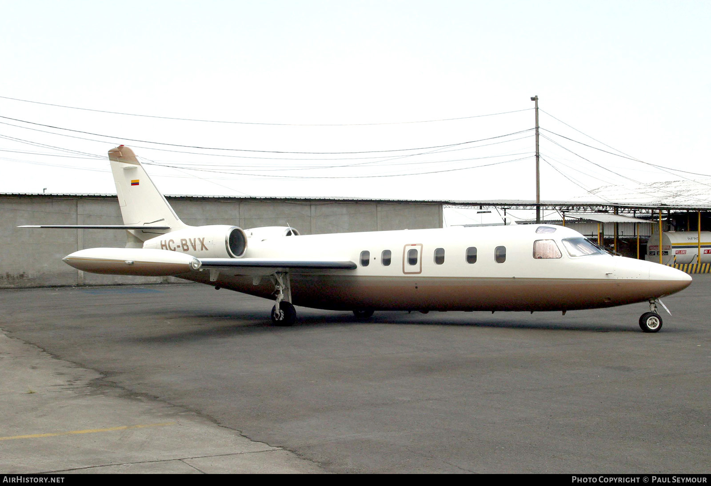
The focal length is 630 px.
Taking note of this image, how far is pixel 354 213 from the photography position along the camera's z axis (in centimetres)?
4544

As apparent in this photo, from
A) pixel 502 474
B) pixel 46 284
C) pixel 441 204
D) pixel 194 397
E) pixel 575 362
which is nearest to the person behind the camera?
pixel 502 474

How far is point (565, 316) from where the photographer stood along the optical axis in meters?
19.6

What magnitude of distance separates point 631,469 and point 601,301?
1065cm

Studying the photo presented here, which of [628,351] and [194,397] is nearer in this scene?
[194,397]

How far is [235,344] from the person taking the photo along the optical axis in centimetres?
1502

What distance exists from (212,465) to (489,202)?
48.6 metres

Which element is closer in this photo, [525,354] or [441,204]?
[525,354]

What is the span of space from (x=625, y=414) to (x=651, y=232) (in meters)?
60.0

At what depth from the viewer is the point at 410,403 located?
8.72m

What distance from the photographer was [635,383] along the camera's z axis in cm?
982

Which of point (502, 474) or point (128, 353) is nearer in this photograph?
point (502, 474)

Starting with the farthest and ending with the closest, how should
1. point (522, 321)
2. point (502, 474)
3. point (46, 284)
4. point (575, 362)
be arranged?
point (46, 284)
point (522, 321)
point (575, 362)
point (502, 474)

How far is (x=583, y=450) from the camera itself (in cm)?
638

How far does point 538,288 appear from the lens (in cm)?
1620

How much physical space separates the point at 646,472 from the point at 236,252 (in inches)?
636

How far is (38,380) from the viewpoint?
35.6 ft

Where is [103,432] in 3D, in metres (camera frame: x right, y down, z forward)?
(-2.97, 2.22, 7.41)

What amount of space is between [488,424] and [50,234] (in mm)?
37162

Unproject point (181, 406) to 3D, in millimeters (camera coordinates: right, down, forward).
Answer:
(-2433, 2290, 8805)

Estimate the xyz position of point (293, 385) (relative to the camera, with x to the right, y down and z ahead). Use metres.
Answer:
(-1.01, 2.30, 10.15)

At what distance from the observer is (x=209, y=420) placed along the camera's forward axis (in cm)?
795

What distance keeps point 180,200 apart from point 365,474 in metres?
38.1
